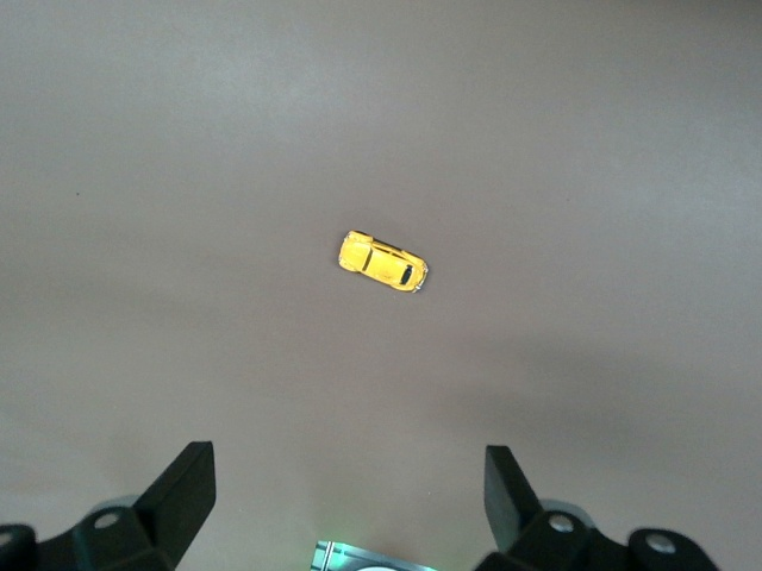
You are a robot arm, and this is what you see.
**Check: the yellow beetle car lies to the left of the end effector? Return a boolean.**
false

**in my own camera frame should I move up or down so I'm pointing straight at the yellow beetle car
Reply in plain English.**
In my own camera frame, to point at the yellow beetle car I have to go up.

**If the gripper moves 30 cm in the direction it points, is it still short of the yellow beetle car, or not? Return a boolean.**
true

